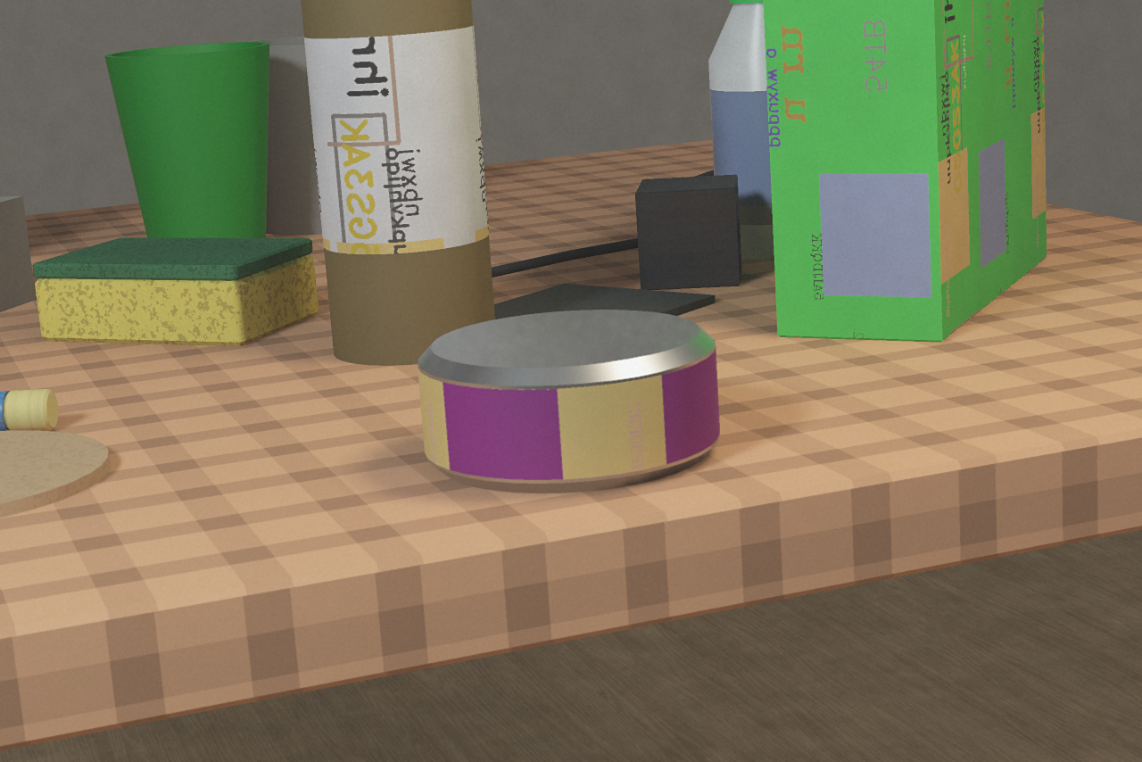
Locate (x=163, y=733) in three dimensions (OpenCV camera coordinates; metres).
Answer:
(-0.464, 0.402, 2.354)

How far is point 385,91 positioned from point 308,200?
0.34m

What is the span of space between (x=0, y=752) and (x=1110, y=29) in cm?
303.6

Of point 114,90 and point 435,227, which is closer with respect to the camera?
point 435,227

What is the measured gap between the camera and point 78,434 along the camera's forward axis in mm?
643

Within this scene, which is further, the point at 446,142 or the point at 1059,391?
the point at 446,142

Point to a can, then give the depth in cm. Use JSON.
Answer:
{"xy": [569, 401], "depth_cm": 54.9}

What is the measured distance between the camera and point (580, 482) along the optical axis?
1.820 ft

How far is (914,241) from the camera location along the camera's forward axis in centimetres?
70.5

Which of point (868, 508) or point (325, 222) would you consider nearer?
point (868, 508)

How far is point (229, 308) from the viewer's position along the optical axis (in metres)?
0.78

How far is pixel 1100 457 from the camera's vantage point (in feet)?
1.90

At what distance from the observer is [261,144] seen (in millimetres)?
979

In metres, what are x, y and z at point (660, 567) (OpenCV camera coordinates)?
(0.023, 0.048, 0.537)

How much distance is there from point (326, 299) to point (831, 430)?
1.051 feet

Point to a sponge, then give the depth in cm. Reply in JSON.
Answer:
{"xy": [177, 291], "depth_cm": 78.4}

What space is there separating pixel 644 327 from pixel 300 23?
12.267 ft

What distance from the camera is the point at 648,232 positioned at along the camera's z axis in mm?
833

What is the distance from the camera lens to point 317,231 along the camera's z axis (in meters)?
1.04
